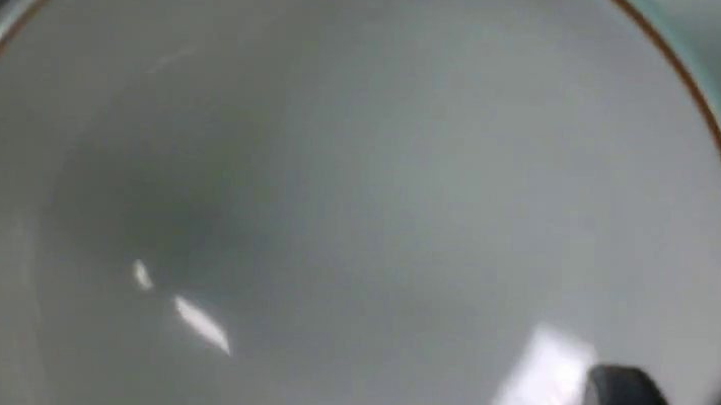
How far apart are the spot at 184,198 and the spot at 117,396 in real space, point to point (mm)?
Answer: 41
Please tell me the depth of the spot at 117,396 as seen from the camera. Answer in mm.
Answer: 185
Camera-to-spot at 13,363 range (mm)?
Answer: 183
